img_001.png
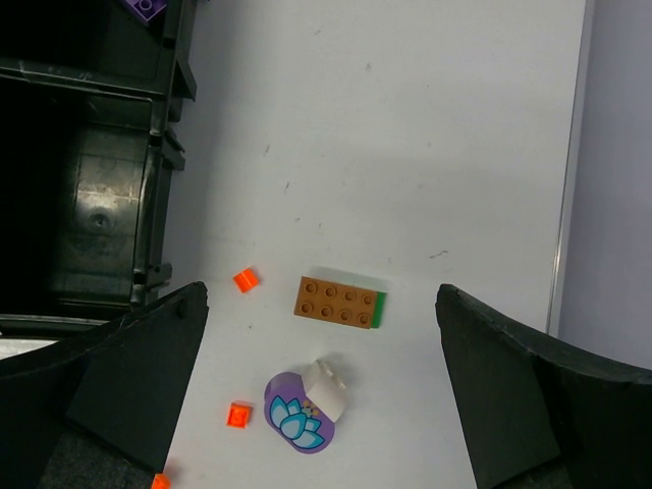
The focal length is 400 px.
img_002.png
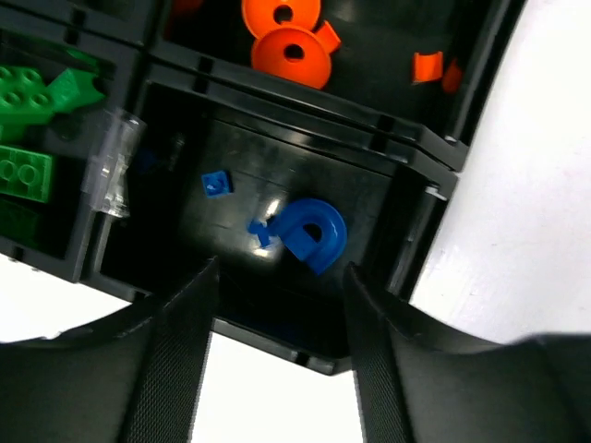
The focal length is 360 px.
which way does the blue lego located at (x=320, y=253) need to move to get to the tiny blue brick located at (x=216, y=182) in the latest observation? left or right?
left
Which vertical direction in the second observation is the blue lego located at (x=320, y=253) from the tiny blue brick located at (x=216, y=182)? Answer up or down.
down
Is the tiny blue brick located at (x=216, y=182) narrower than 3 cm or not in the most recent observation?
Yes.
